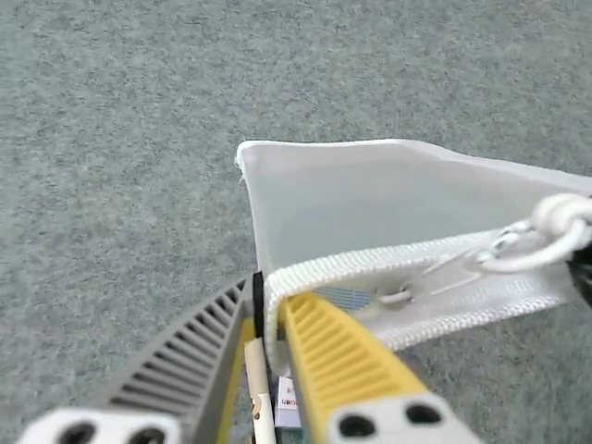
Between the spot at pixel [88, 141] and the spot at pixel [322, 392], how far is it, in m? 0.245 m.
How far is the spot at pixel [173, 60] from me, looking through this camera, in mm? 313 mm.
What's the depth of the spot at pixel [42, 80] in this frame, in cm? 28.6 cm.
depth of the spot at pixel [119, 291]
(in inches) 9.2 in.
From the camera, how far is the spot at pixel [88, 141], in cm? 27.2 cm.
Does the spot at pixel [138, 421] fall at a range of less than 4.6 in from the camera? Yes.
